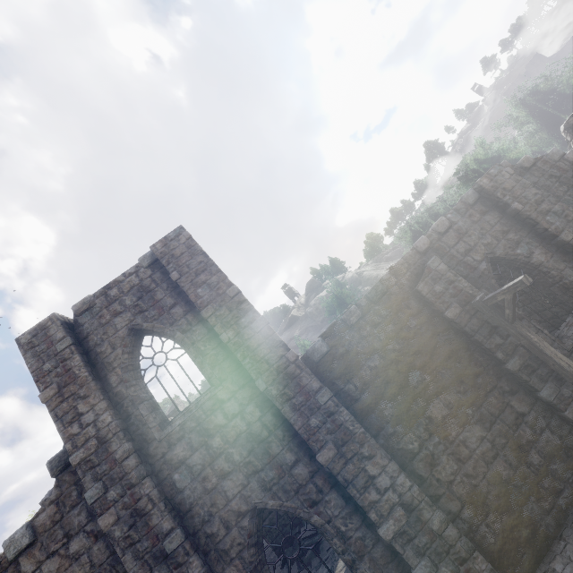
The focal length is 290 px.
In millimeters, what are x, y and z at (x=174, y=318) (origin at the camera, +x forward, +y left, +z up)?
(8883, 3484, -985)

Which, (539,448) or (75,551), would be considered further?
(539,448)

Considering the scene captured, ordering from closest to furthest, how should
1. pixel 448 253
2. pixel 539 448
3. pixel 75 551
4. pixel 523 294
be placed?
pixel 75 551 < pixel 539 448 < pixel 448 253 < pixel 523 294

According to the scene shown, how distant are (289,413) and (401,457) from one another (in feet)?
9.99

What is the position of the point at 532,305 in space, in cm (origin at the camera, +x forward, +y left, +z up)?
(1208, -1036, -81)

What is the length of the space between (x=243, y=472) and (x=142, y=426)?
2.99m

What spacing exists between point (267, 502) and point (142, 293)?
6928mm

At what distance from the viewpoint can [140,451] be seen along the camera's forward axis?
24.5 feet

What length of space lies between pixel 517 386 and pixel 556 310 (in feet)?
19.2

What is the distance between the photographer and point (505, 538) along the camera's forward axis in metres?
6.62

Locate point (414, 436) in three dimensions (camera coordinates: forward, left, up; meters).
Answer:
(7.48, -3.33, -3.91)

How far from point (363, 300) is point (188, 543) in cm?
749

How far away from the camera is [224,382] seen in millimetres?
8102

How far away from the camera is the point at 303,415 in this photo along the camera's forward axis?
7.43m

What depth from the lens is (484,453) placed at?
729cm

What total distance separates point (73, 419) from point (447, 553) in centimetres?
955

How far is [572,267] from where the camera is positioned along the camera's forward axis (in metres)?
9.04

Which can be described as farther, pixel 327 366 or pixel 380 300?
pixel 380 300

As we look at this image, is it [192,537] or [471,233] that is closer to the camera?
[192,537]

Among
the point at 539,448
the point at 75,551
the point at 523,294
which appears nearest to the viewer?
the point at 75,551

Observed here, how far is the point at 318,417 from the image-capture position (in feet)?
24.3

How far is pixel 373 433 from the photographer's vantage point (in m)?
7.53

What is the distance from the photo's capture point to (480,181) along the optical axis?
9984mm
